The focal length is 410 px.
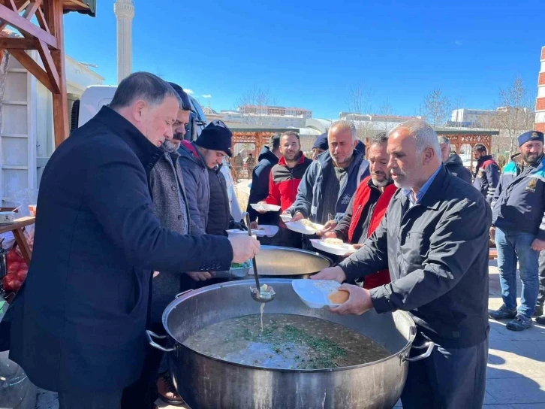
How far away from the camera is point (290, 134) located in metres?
5.08

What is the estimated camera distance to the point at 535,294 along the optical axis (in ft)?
14.3

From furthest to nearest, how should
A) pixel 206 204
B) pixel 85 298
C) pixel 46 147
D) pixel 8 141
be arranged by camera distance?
pixel 46 147 → pixel 8 141 → pixel 206 204 → pixel 85 298

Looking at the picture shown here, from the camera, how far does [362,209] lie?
3.00m

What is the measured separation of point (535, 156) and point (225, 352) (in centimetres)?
422

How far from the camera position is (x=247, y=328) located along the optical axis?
1.99 meters

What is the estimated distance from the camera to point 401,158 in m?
1.89

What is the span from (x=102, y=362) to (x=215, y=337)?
574 mm

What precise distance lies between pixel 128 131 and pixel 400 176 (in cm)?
120

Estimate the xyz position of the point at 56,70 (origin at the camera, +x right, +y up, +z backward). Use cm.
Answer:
(-292, 181, -548)

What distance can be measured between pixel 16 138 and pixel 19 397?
19.2 ft

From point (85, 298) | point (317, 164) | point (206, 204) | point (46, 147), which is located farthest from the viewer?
point (46, 147)

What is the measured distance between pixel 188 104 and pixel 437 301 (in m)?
1.81

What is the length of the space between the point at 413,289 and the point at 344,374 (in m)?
0.55

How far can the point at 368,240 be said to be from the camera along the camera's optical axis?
2293 mm

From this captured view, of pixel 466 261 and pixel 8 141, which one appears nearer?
pixel 466 261

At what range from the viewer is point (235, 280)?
7.07ft

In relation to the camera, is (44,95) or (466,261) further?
(44,95)

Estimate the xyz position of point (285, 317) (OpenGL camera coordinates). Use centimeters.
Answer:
(7, -60, -214)

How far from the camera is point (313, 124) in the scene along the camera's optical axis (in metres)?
44.9

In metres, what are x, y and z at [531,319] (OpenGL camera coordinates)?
(2.81, -1.25, -4.42)

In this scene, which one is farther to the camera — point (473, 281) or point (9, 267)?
point (9, 267)

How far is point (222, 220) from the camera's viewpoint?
316 cm
